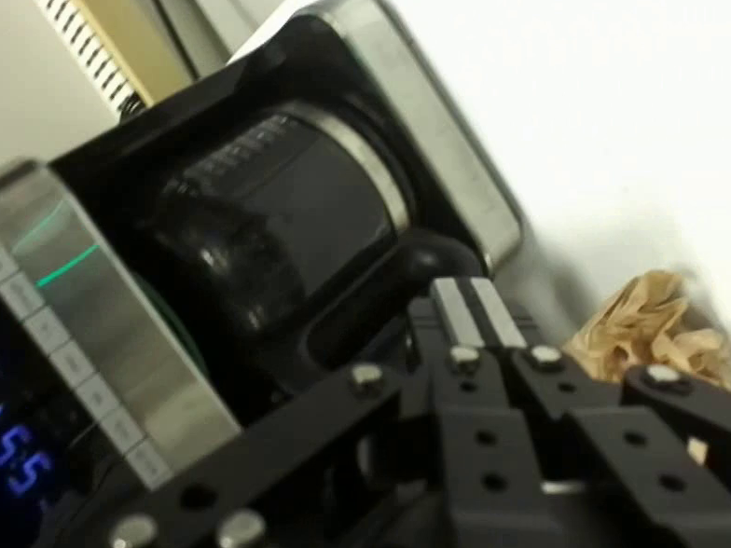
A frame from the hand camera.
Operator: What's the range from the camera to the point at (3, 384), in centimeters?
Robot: 25.0cm.
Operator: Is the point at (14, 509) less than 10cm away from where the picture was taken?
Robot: No.
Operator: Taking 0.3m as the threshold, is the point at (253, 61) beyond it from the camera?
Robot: Yes.
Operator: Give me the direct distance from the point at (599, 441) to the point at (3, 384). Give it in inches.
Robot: 8.8in.
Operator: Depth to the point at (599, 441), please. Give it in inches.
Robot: 4.0in.
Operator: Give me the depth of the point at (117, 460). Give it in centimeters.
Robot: 26.6cm.
